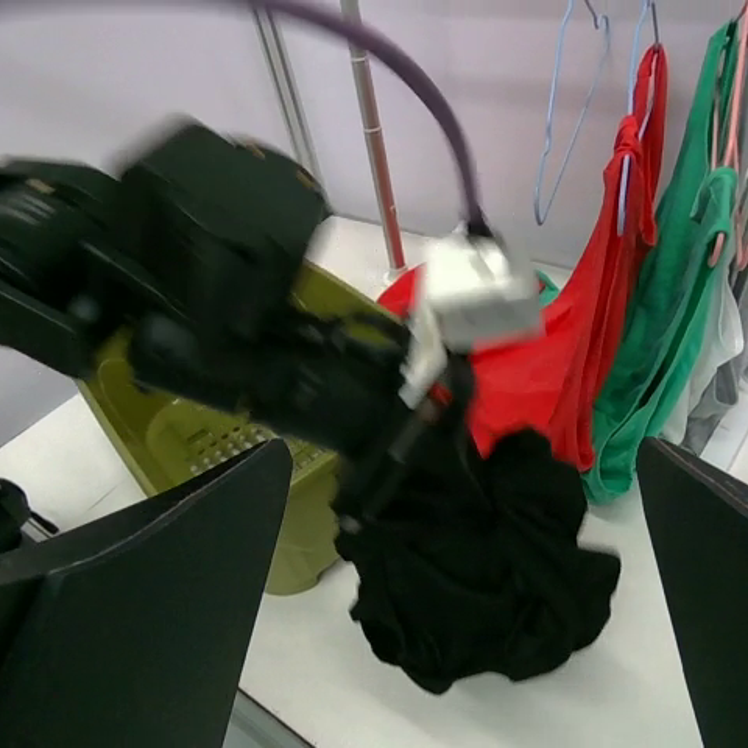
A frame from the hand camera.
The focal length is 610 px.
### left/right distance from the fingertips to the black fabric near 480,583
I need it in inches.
0.4 inches to the right

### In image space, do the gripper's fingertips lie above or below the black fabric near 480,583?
above

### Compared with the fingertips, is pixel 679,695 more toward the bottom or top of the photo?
bottom

